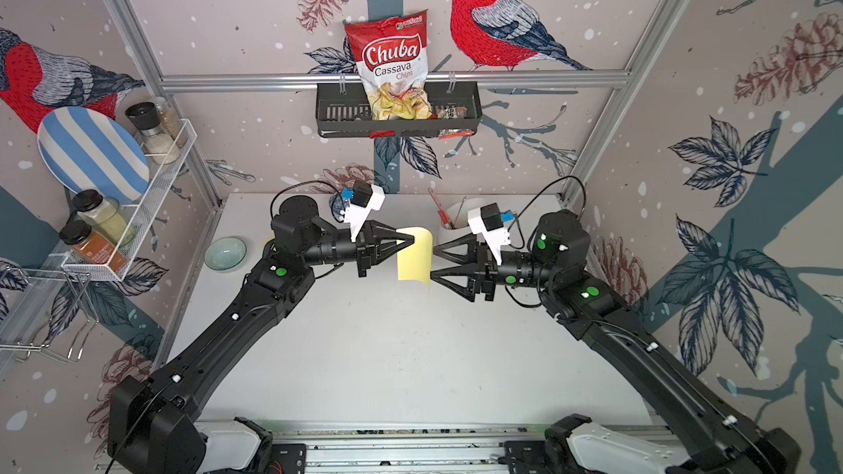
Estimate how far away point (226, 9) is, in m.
0.845
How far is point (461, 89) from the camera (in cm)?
94.2
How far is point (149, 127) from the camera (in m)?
0.810
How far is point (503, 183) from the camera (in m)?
1.255
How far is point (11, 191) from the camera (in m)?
0.597
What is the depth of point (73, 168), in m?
0.686
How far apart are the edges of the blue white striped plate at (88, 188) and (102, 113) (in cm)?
17.5
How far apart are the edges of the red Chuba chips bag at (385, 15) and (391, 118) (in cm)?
21.7
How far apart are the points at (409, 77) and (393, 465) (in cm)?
84.7
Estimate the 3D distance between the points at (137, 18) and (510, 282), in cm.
97.5
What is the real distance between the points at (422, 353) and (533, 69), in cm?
78.4
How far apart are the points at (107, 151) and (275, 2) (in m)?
0.489
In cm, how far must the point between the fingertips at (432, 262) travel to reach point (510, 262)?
12.5
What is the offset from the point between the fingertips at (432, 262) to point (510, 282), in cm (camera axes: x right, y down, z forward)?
11.7, 2.8, -4.4
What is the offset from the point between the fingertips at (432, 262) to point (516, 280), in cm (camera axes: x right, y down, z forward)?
12.4, 2.3, -5.0
